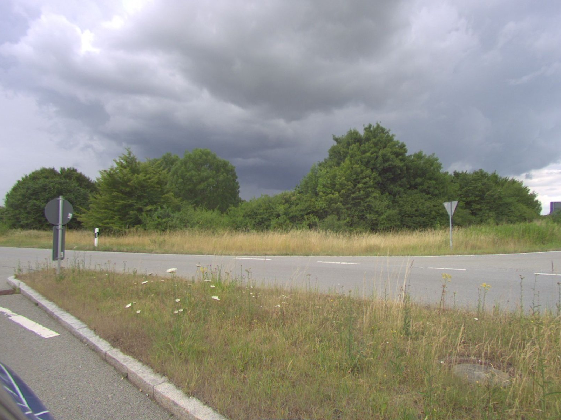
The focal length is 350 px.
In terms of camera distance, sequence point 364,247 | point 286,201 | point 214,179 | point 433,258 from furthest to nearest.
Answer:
point 214,179
point 286,201
point 364,247
point 433,258

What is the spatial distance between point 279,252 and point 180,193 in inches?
727

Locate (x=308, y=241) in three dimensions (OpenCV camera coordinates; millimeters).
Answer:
(1369, 1494, 17144)

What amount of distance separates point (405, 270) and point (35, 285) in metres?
8.42

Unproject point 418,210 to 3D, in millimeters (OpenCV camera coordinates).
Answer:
(11214, 19, 28118)

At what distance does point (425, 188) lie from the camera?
29.4 meters

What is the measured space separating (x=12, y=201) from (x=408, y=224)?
1793 inches

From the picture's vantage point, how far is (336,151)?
3145 cm

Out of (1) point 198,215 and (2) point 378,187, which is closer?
(1) point 198,215

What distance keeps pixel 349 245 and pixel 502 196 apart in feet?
76.0

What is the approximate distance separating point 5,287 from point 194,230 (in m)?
18.0

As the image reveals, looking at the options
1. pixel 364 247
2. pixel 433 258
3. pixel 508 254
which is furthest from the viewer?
pixel 364 247

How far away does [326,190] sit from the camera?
1092 inches

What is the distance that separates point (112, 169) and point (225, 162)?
420 inches

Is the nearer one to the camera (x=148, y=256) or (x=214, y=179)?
(x=148, y=256)

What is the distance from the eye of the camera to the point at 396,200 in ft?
93.9

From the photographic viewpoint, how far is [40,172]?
156 ft

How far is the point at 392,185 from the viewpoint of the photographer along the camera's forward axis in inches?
1194

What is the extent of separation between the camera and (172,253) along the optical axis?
49.9 feet

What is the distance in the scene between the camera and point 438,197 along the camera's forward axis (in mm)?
29557

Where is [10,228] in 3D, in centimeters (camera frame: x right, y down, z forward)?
(-2816, 185, 3732)

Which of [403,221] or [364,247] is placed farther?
[403,221]

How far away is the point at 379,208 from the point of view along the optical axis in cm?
2707
